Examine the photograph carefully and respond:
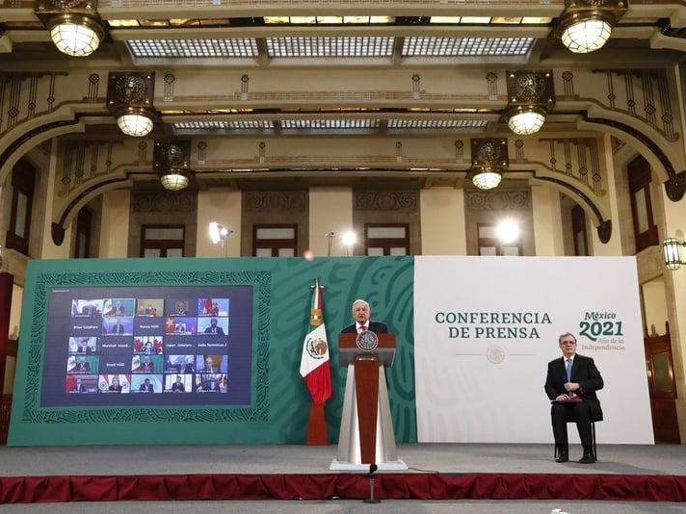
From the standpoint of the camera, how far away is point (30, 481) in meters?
4.44

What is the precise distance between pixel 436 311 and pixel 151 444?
4.15 m

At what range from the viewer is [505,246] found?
13.4 meters

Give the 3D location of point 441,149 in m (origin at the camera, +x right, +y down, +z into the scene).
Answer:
(1.87, -2.04, 11.69)

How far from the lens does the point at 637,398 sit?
8.01m

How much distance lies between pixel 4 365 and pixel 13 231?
8.93ft

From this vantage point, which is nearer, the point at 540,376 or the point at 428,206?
the point at 540,376

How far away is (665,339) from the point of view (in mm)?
10543

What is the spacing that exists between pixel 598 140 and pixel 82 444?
10.3 meters

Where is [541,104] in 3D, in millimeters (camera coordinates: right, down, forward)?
(2938, -2255, 9087)

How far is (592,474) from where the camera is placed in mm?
4463

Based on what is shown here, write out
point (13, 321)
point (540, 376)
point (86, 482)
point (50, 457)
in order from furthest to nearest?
1. point (13, 321)
2. point (540, 376)
3. point (50, 457)
4. point (86, 482)

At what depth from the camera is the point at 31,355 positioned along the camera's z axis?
8377mm

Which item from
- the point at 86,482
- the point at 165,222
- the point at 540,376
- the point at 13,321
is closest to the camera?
the point at 86,482

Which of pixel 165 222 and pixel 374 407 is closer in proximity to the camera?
pixel 374 407

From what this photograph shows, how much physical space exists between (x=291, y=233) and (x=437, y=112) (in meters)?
4.91

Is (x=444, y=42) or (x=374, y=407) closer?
(x=374, y=407)

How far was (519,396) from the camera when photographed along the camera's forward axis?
8.08 meters

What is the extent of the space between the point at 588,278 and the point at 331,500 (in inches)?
215

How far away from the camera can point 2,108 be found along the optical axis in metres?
9.43

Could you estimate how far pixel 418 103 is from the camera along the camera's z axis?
30.4 feet

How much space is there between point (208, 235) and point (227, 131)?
273 centimetres

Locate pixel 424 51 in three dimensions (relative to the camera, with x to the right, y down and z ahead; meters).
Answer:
(1.19, -3.01, 9.01)
